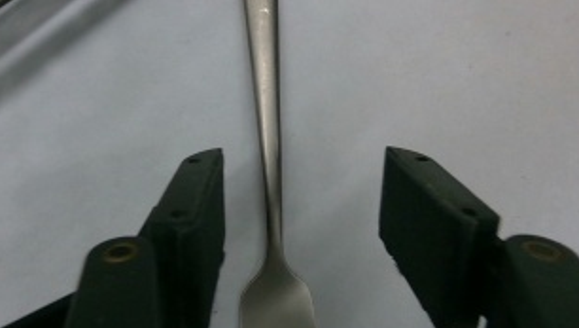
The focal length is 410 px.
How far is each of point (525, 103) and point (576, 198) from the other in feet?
0.122

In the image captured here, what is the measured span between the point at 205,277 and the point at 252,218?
0.175 ft

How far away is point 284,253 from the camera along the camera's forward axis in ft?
0.417

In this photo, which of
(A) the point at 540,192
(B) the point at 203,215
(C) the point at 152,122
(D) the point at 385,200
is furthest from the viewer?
(A) the point at 540,192

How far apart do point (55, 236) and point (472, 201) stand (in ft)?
0.362

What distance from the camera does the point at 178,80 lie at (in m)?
0.124

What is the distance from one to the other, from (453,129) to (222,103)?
0.077 metres

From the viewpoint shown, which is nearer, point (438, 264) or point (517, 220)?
point (438, 264)

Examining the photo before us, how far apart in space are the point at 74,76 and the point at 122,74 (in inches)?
0.55

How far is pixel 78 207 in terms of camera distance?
118 millimetres

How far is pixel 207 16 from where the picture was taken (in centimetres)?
12.7

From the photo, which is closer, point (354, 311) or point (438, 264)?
point (438, 264)

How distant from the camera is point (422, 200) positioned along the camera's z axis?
3.17 inches

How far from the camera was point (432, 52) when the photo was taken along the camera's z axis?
138mm

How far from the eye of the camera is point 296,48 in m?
0.131

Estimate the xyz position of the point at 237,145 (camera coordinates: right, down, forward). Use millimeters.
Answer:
(-16, -6, 127)

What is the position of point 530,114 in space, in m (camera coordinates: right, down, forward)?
(0.083, -0.017, 0.144)

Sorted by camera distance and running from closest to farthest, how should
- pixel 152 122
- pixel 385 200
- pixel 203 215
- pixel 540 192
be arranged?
1. pixel 203 215
2. pixel 385 200
3. pixel 152 122
4. pixel 540 192

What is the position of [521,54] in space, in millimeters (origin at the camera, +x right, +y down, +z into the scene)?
(80, -38, 144)

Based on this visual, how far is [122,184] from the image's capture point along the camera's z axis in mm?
120

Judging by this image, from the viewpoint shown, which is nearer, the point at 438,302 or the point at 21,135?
the point at 438,302

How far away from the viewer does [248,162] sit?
127 mm

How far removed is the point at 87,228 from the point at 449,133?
0.387 feet
